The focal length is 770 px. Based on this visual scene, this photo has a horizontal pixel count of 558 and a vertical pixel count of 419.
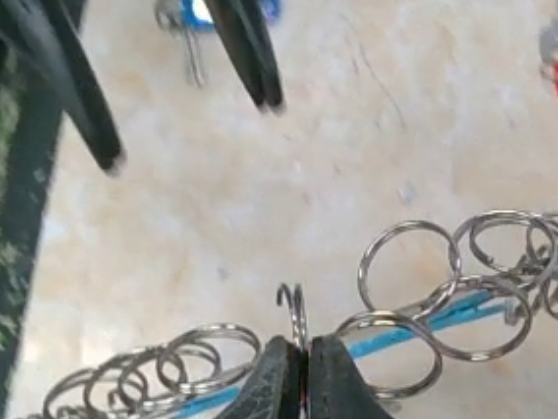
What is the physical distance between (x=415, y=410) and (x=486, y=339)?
0.143ft

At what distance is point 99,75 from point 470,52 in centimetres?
17.9

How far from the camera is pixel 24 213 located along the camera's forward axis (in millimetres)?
375

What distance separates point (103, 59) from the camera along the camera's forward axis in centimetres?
38.2

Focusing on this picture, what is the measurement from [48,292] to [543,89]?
24.7 cm

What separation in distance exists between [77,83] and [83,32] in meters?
0.269

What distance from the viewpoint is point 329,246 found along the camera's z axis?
0.345m

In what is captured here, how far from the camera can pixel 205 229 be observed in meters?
0.352

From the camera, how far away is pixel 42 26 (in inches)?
5.22

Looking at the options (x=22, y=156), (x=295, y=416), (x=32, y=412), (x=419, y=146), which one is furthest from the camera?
(x=22, y=156)

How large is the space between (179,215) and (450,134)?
131 millimetres

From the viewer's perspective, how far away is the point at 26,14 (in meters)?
0.133

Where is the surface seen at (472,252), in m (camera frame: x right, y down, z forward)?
(0.086, 0.019, 0.336)

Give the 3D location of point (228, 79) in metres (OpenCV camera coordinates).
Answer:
(-0.023, -0.061, 0.374)

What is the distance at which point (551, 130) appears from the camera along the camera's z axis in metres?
0.354

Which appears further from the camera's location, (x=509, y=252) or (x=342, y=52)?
(x=342, y=52)

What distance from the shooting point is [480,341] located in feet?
1.075

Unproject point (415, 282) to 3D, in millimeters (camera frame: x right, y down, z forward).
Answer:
(61, 32, 338)

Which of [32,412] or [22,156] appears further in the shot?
[22,156]

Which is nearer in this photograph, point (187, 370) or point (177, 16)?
point (187, 370)

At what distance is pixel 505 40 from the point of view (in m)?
0.370

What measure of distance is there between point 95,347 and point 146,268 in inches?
1.60

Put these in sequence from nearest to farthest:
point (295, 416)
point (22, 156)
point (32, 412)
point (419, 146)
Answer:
point (295, 416) → point (32, 412) → point (419, 146) → point (22, 156)
